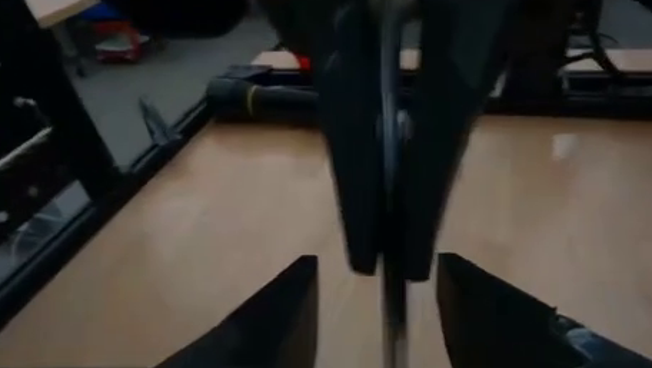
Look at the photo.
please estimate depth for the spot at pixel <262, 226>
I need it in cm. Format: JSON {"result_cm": 38.7}
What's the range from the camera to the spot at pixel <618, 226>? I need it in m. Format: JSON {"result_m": 0.333}
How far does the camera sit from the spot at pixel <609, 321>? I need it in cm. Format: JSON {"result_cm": 27.3}
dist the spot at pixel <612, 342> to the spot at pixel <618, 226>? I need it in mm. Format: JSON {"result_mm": 321}
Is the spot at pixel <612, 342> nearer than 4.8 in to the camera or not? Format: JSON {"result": true}
